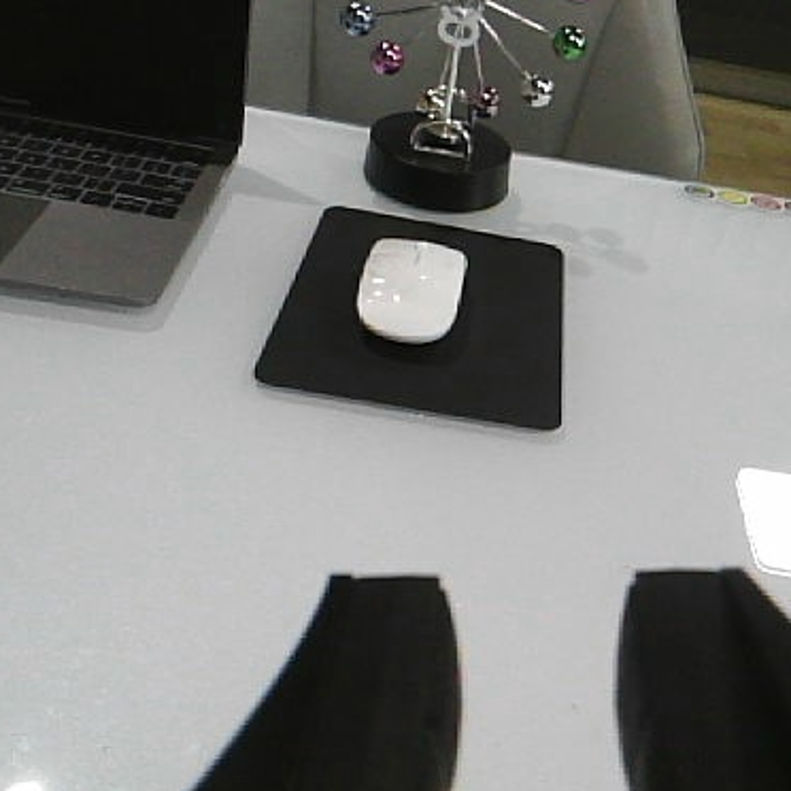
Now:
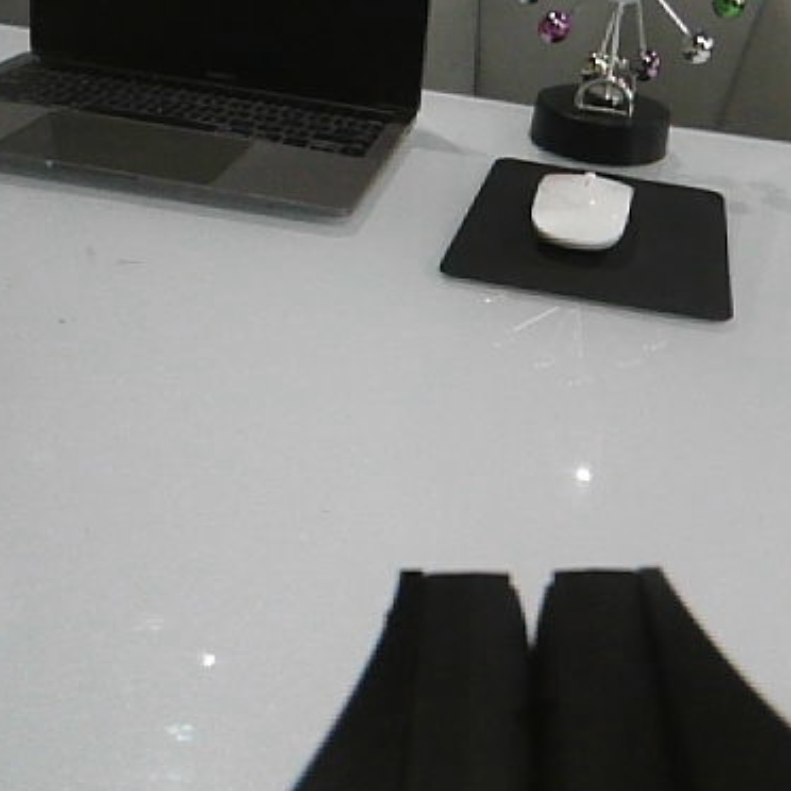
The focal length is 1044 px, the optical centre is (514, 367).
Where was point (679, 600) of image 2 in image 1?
on the gripper
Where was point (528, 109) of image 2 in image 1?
[364, 134]
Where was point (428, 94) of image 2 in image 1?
[254, 115]
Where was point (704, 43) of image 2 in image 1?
[544, 87]
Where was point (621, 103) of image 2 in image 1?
[459, 142]
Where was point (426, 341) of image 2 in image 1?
[233, 481]
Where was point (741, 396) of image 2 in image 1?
[565, 534]
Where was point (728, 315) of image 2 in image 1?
[557, 422]
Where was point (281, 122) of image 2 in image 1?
[82, 169]
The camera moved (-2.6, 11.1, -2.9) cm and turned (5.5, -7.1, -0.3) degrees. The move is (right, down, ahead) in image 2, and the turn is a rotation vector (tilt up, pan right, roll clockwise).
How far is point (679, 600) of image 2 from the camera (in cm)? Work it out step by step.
Match in image 1: it moves with the camera, so can't triangulate
Depth ~ 10.8 cm
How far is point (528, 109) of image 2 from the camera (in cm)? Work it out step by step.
Match in image 1: (364, 134)
Lens distortion: small
With the camera's turn undone = (364, 134) rotated by (-5.5, 7.1, 0.3) degrees = (497, 239)
Shift in y = 239 - 109 = 130 px
Pixels from centre = 239 - 367 = -128 px
Depth = (focal length * move down - pixels from centre * move ahead) / shift = (1044 * 11.1 - (-128) * (-2.9)) / 130 = (11588.4 - 371.2) / 130 = 11217.2 / 130 = 86.3 cm
